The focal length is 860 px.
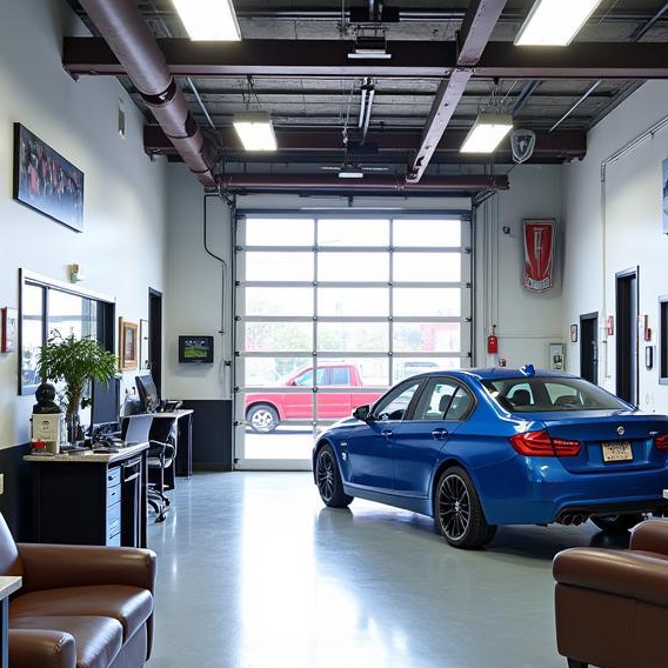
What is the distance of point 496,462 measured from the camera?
610 cm

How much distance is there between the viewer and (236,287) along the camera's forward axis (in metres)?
12.6

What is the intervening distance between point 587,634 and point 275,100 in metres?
7.97

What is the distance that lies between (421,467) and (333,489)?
189 centimetres

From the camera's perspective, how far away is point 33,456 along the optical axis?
564cm

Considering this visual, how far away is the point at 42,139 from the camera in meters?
6.59

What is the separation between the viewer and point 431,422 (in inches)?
272

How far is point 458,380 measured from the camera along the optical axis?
6.90 m

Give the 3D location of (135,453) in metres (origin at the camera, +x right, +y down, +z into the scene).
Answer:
(-1.44, 0.87, 6.22)

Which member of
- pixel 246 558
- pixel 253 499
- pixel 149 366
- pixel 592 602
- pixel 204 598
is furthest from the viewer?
pixel 149 366

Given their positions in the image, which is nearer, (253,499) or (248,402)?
(253,499)

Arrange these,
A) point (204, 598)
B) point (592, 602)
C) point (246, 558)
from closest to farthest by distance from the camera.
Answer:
point (592, 602)
point (204, 598)
point (246, 558)

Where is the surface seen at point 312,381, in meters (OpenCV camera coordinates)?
(-0.32, 0.71, 12.62)

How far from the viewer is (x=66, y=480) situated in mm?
5701

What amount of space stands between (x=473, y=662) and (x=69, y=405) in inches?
142

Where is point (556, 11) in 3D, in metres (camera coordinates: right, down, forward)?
(1.40, -2.02, 5.45)

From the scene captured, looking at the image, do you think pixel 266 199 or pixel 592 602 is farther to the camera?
pixel 266 199

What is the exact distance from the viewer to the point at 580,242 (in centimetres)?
1181

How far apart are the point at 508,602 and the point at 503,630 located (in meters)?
0.57

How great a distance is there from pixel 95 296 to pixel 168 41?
8.03 ft

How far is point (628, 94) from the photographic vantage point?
1000 centimetres

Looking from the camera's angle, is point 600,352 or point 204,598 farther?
point 600,352

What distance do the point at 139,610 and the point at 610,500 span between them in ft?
11.8
